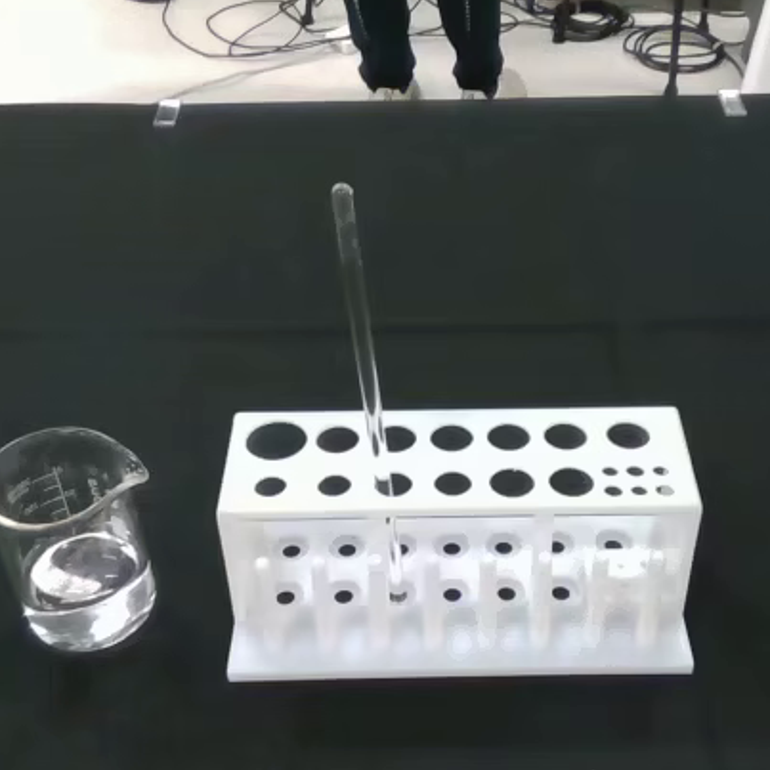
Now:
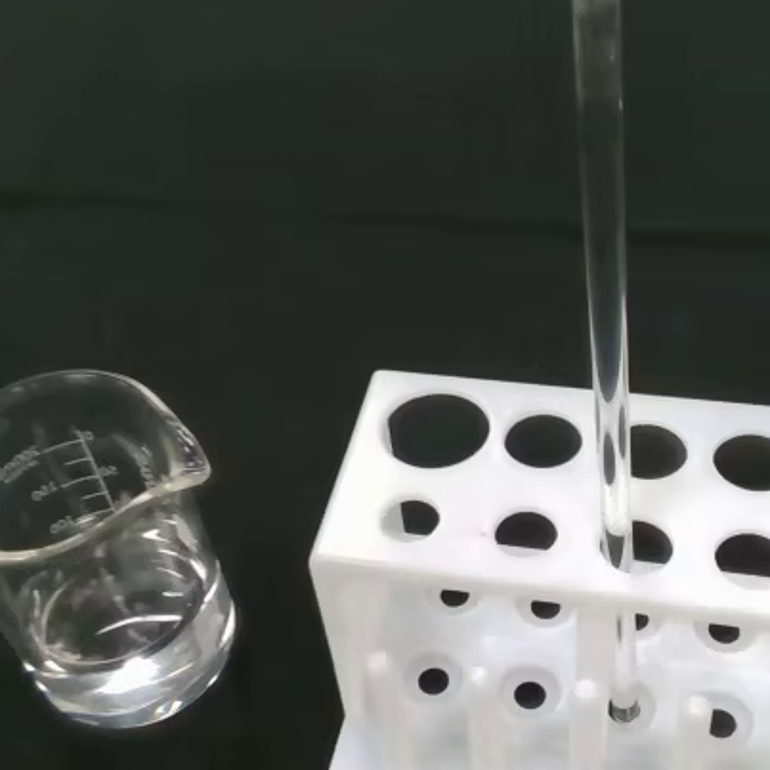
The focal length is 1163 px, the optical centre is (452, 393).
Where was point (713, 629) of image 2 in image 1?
[446, 548]
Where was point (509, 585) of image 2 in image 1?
[328, 513]
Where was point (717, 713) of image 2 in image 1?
[450, 590]
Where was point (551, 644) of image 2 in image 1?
[353, 569]
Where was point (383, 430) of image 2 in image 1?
[246, 443]
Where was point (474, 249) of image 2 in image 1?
[274, 346]
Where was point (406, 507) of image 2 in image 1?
[265, 481]
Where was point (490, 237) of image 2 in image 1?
[284, 338]
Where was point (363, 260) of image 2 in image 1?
[199, 359]
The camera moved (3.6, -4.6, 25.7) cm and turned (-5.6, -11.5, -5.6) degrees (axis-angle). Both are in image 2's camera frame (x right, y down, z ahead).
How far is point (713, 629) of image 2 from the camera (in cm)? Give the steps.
Same point in image 1: (446, 548)
Lens distortion: small
Corrected for the turn = (446, 548) rotated by (5.6, 11.5, 5.6) degrees = (671, 445)
Shift in y = 445 − 629 = -184 px
Pixels from centre = 445 − 393 = 52 px
Depth = (focal length × move down − pixels from centre × move ahead) ÷ shift = (1163 × (-4.6) − 52 × 25.7) ÷ (-184) = (-5349.8 − 1336.4) ÷ (-184) = -6686.2 ÷ (-184) = 36.3 cm
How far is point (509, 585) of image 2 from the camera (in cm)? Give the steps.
Same point in image 1: (328, 513)
Lens distortion: small
Corrected for the turn = (328, 513) rotated by (5.6, 11.5, 5.6) degrees = (557, 397)
Shift in y = 397 − 585 = -188 px
Pixels from centre = 397 − 393 = 4 px
Depth = (focal length × move down − pixels from centre × move ahead) ÷ shift = (1163 × (-4.6) − 4 × 25.7) ÷ (-188) = (-5349.8 − 102.8) ÷ (-188) = -5452.6 ÷ (-188) = 29.0 cm
